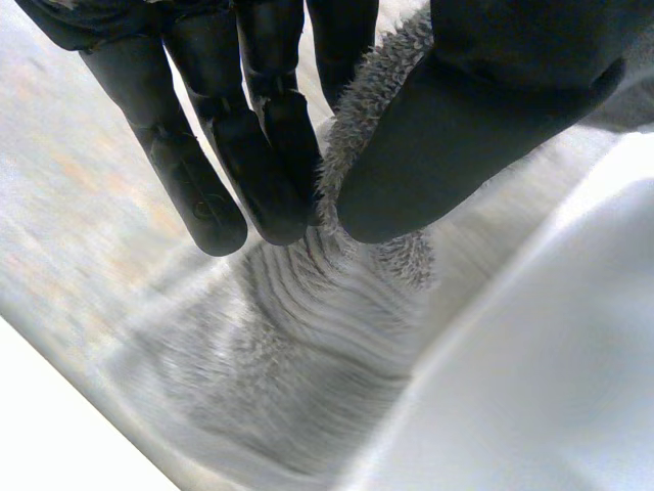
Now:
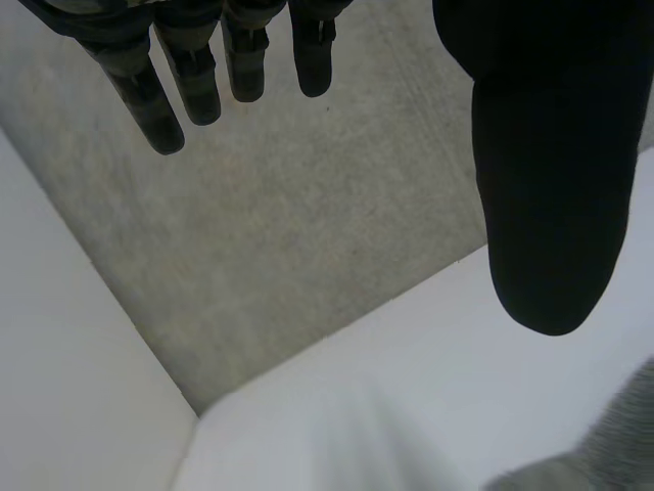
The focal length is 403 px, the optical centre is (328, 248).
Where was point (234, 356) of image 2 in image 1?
out of view
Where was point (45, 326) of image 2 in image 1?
out of view
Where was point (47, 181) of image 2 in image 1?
[110, 405]
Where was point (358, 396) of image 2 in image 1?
out of view
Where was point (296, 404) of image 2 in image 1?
out of view
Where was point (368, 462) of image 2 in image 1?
out of view
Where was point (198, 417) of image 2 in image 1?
out of view
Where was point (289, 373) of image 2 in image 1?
out of view
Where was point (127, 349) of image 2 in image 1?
out of view
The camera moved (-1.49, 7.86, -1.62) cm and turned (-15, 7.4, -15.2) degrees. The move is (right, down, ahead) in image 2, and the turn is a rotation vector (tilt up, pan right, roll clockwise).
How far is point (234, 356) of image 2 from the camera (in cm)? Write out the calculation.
Same point in image 1: out of view, so can't triangulate
Depth: about 65.6 cm
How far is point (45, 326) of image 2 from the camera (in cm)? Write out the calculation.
Same point in image 1: out of view, so can't triangulate
Depth: about 44.4 cm
